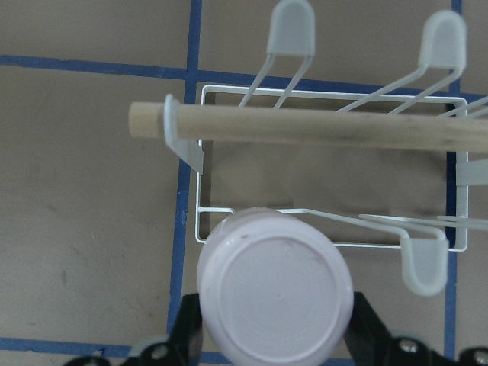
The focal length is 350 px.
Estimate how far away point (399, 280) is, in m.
0.30
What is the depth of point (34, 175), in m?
0.30
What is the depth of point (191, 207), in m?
0.30
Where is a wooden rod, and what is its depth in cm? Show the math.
Position in the image: (206, 122)
Edge pixels: (331, 145), (333, 111)
Span in the image = √((333 - 331)² + (145 - 111)²) = 34 px
Real span ≈ 1.3 cm
Depth = focal length · real span / span in the image = 350 · 1.3 / 34 = 13.4 cm
